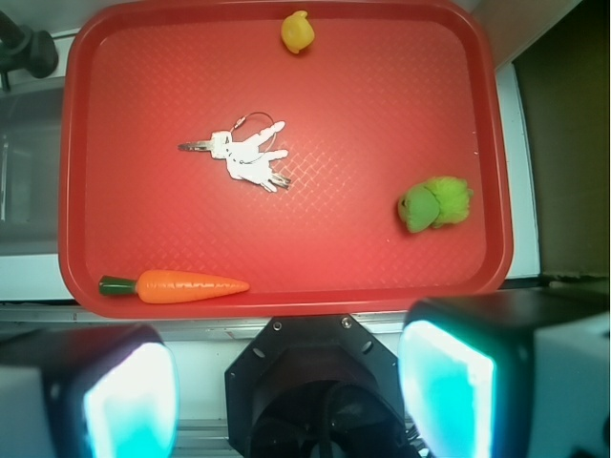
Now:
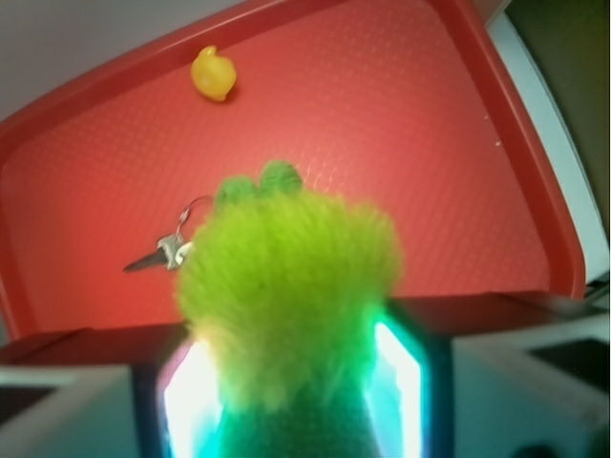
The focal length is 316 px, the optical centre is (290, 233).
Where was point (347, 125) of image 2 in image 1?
[377, 102]
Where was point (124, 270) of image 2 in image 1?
[177, 147]
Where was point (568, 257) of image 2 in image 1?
[502, 244]
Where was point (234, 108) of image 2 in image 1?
[302, 62]
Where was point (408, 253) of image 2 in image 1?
[390, 205]
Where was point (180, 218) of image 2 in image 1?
[236, 123]
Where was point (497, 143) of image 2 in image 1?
[476, 153]
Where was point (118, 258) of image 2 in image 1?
[177, 137]
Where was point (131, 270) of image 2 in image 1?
[183, 149]
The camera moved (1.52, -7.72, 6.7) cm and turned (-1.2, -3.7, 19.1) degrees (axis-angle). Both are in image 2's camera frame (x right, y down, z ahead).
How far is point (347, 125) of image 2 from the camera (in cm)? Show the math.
Same point in image 1: (377, 102)
Lens distortion: small
With the camera's turn undone = (377, 102) rotated by (1.2, 3.7, -19.1) degrees = (350, 67)
Disparity in y = 67 - 125 = -58 px
Pixels from centre = 67 - 233 = -166 px
Depth = (focal length * move down - pixels from centre * move ahead) / disparity = (316 * (-7.72) - (-166) * 6.7) / (-58) = (-2439.52 - (-1112.2)) / (-58) = -1327.32 / (-58) = 22.9 cm
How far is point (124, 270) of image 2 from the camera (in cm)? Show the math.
Same point in image 1: (177, 147)
Lens distortion: small
With the camera's turn undone = (177, 147) rotated by (1.2, 3.7, -19.1) degrees = (176, 180)
Disparity in y = 180 - 270 = -90 px
Pixels from centre = 180 - 233 = -53 px
Depth = (focal length * move down - pixels from centre * move ahead) / disparity = (316 * (-7.72) - (-53) * 6.7) / (-90) = (-2439.52 - (-355.1)) / (-90) = -2084.42 / (-90) = 23.2 cm
